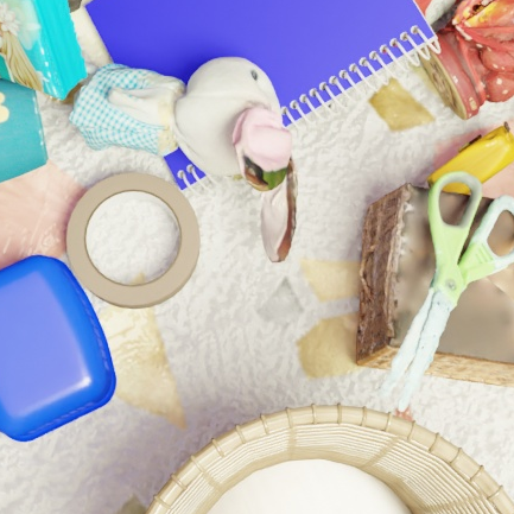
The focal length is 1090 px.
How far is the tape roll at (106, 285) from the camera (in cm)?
77.3
